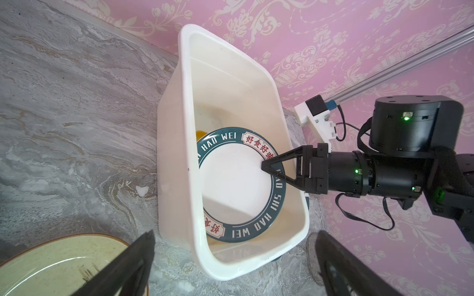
Going by the picture alone, is the white plastic bin at (221, 91) up or down from the cream plate at (51, 269)? One word.
up

From the camera's point of view, does the cream plate at (51, 269) need to move closer or farther to get to the white plastic bin at (221, 91)?
farther

Is the white plastic bin at (221, 91) sitting left or right of the cream plate at (51, 269) in the photo?
right

